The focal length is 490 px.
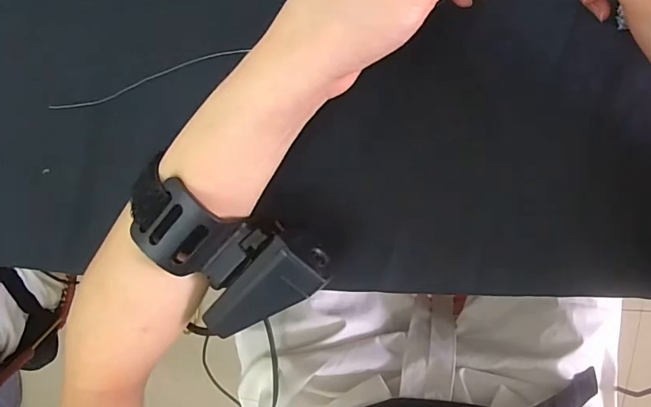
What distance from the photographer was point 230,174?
194 millimetres

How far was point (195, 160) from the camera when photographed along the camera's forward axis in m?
0.189

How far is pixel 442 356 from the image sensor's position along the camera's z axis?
41.4cm

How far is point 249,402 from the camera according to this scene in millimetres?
478

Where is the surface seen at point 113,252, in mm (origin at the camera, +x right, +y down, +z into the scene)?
(-99, 20, 209)

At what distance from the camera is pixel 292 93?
0.178 m

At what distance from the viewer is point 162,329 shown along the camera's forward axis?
229 mm

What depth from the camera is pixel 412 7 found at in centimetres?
16.7

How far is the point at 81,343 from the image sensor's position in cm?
22.0

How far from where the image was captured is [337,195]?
9.64 inches
